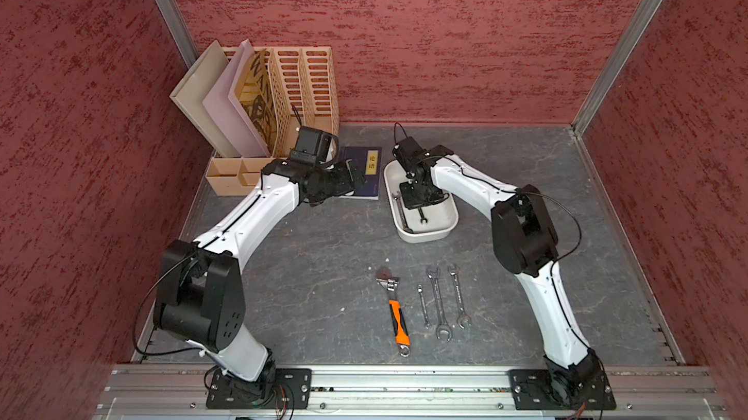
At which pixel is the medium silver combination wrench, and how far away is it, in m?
(464, 319), 0.844 m
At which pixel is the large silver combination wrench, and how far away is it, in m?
(444, 332), 0.824 m
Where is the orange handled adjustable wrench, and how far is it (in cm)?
(385, 278), 89.5 cm
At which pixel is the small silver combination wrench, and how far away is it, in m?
(427, 322), 0.841 m
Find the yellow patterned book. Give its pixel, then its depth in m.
(256, 95), 1.014 m
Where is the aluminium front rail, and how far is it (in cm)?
(648, 390), 77.4 cm
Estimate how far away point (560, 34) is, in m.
1.02
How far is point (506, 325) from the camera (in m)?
0.84
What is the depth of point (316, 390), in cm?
76.3
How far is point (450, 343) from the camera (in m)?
0.81
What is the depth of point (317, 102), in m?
1.20
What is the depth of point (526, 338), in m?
0.82
